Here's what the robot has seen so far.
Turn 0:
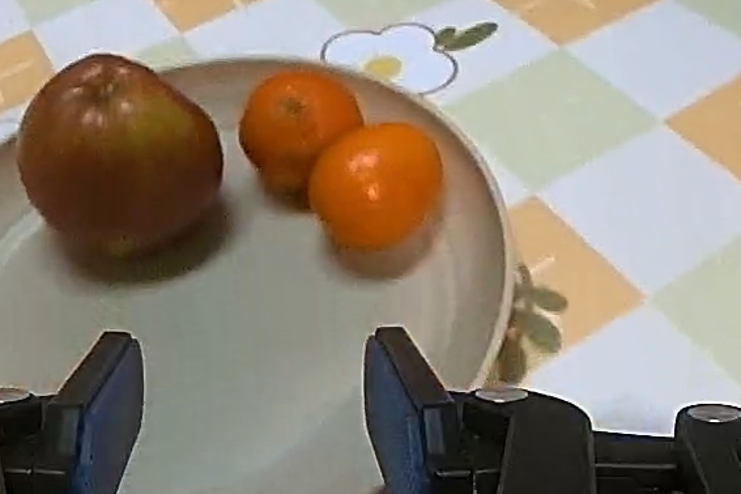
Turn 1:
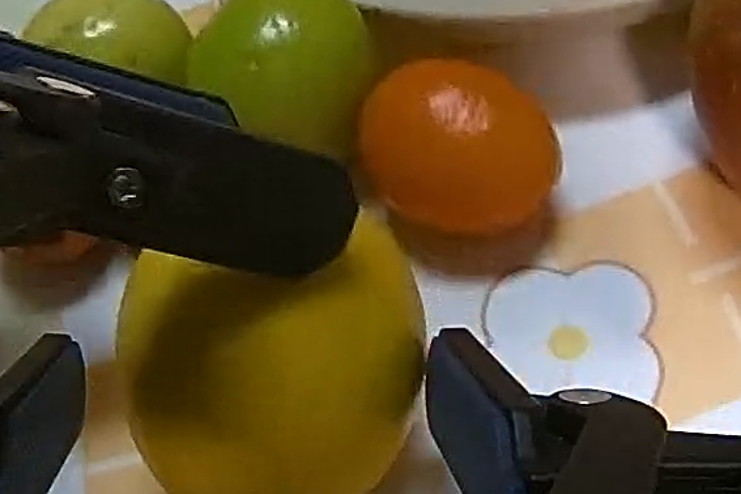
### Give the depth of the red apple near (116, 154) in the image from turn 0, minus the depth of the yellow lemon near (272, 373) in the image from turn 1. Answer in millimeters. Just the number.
165

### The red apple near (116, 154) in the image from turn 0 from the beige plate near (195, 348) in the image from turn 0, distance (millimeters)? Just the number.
63

